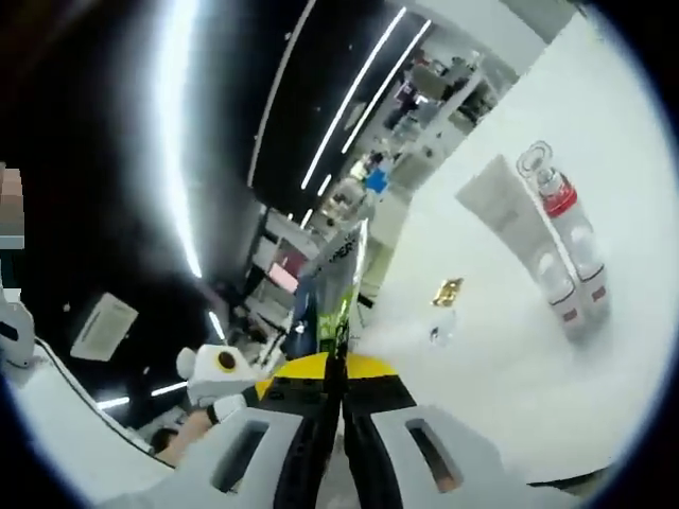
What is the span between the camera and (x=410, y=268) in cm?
66.1

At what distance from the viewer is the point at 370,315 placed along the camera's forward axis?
709mm

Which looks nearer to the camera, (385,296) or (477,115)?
(385,296)

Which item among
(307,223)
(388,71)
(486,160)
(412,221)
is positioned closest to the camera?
(486,160)

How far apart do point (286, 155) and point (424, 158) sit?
324.0 centimetres

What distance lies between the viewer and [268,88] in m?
2.325

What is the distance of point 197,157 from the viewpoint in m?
2.296

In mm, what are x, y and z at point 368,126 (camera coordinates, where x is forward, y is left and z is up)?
(4661, -771, 3047)

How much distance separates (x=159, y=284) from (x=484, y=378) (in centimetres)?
359.9

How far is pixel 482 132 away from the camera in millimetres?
693

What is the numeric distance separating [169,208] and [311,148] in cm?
331.7

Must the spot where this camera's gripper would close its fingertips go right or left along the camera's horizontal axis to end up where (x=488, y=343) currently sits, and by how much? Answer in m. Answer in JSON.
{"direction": "right", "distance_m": 0.198}

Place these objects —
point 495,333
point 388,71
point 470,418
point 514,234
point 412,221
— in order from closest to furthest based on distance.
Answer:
1. point 514,234
2. point 470,418
3. point 495,333
4. point 412,221
5. point 388,71

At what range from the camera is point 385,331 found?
54.9 cm

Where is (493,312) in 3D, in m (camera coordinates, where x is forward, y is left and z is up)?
(0.265, -0.233, -0.084)

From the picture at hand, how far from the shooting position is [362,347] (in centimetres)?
60.3

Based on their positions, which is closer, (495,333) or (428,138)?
(495,333)

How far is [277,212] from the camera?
525.4 cm

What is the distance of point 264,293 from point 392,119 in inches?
186.77

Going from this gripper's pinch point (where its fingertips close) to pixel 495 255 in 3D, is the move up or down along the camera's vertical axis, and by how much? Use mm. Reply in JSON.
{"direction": "up", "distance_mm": 56}

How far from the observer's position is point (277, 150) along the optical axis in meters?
3.907

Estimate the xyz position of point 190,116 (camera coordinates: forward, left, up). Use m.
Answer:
(1.791, 1.657, 1.589)

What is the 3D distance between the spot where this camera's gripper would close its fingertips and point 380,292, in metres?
0.655

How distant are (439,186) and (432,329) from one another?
0.692 metres

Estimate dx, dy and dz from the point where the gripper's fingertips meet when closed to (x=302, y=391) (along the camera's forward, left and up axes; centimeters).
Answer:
(-5.5, 2.4, 0.4)

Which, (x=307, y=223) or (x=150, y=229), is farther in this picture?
(x=307, y=223)

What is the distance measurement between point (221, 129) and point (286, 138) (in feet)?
5.763
